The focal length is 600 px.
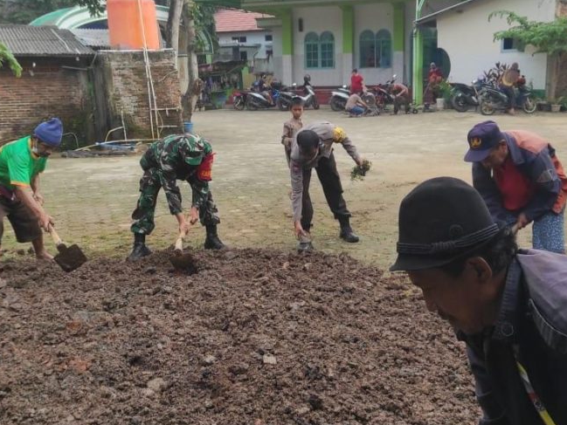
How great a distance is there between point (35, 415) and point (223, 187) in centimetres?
624

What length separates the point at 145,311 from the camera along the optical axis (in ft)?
13.8

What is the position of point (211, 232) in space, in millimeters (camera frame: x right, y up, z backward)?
(-691, -191, -5914)

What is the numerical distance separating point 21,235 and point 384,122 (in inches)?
524

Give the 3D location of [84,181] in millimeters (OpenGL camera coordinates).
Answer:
(-3330, 534, -10278)

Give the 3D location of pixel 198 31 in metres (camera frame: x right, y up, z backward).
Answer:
(-3.68, 7.88, -26.18)

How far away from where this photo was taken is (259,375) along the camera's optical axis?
3.26m

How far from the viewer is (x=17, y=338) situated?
12.9ft

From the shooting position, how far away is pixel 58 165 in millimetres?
12189

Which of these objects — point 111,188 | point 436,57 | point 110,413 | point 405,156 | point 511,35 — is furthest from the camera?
point 436,57

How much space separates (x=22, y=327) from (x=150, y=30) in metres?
11.1

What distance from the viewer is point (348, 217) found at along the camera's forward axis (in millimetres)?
6141

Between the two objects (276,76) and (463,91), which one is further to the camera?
(276,76)

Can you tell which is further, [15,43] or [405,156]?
[15,43]

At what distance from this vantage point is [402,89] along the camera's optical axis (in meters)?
20.0

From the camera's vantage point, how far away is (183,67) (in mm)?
19757

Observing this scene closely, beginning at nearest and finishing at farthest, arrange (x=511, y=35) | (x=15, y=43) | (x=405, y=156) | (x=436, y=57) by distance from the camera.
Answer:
(x=405, y=156), (x=15, y=43), (x=511, y=35), (x=436, y=57)

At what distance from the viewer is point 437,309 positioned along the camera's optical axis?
134cm

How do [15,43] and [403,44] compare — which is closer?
[15,43]

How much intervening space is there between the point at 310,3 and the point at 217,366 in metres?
22.5

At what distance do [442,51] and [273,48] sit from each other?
8.22 meters

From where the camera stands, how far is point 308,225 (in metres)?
6.15

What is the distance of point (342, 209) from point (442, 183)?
16.3 ft
